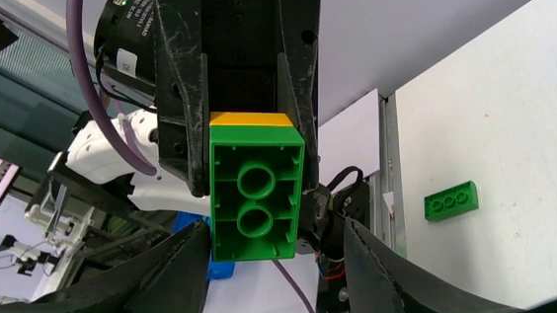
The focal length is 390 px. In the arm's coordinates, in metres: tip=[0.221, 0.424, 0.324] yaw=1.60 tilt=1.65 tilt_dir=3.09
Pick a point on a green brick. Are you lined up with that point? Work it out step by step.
Green brick: at (256, 190)
Going straight down, the gripper lands at: (277, 227)
Gap right in the image ≈ 0.011 m (as if seen from straight overhead; perspective puts the point's pixel left of the landing spot)
Gap up in the image ≈ 0.000 m
Image right, in the arm's axes = (cos(yaw), sin(yaw)) = (cos(1.60), sin(1.60)) = (-0.029, 1.000)
Image up, in the arm's axes = (-sin(yaw), cos(yaw)) = (-1.000, -0.029)
Move = gap right × image right + gap up × image up = 0.011 × (-0.029, 1.000) + 0.000 × (-1.000, -0.029) = (0.000, 0.011) m
Goal = tip + move = (0.221, 0.424) + (0.000, 0.011) = (0.221, 0.435) m
Distance to move = √(0.000² + 0.011²) = 0.011 m
Lined up (within 0.02 m)? 0.011 < 0.02, so yes
